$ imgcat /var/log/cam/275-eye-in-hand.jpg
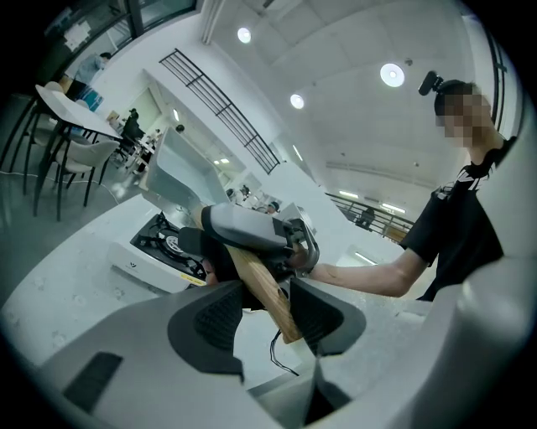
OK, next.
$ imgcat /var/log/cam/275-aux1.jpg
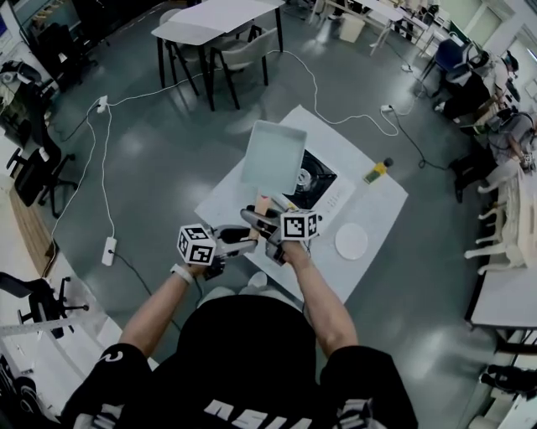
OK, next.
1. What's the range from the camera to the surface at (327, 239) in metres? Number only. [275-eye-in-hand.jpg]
2.4
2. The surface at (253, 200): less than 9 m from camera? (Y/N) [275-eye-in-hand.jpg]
Y
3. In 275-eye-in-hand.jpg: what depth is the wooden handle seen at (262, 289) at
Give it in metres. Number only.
0.1
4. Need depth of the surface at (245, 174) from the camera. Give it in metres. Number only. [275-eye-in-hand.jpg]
4.8
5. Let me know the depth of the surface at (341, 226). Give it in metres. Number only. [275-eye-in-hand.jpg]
2.4
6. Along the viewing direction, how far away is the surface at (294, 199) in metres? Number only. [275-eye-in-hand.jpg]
3.6
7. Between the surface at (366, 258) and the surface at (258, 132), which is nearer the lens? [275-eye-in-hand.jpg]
surface at (366, 258)
